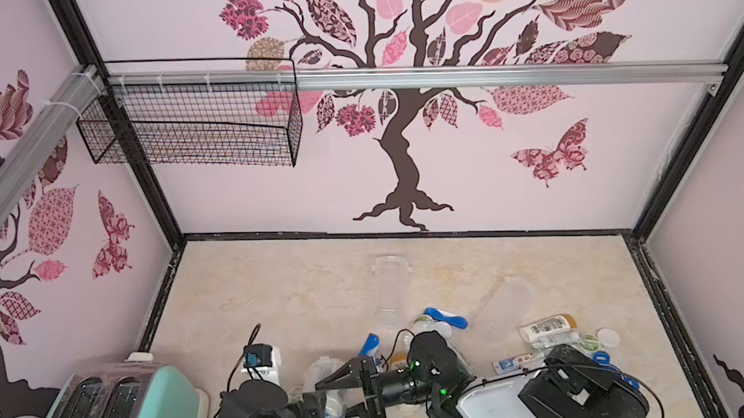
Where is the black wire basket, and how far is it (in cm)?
(245, 123), 81.8 cm
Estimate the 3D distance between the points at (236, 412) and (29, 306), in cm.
49.2
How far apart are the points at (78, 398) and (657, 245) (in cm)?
130.0
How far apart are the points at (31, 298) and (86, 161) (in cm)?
25.8
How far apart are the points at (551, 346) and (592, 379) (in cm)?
44.8
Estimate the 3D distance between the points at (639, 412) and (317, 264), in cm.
80.6
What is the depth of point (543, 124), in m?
1.07
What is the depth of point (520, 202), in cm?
122.6
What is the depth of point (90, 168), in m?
0.87
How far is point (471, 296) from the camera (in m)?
1.13
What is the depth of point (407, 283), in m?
1.12
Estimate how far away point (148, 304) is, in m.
1.16
